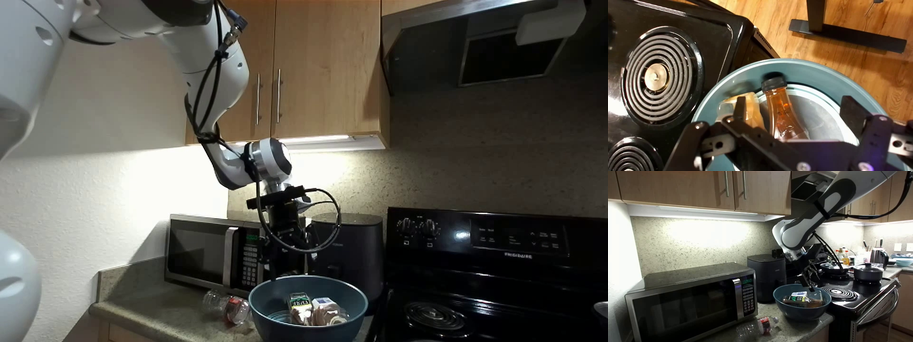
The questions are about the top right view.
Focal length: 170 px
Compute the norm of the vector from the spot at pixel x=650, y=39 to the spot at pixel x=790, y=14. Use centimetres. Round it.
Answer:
Looks like 102 centimetres.
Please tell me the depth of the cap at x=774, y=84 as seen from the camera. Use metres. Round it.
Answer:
Approximately 0.27 metres.
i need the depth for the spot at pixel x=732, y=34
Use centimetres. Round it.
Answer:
35 centimetres, roughly.
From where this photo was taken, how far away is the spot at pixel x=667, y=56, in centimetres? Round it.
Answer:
38 centimetres from the camera.
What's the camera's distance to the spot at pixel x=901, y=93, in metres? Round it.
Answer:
About 1.01 metres from the camera.
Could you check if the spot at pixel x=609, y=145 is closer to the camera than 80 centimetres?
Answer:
Yes
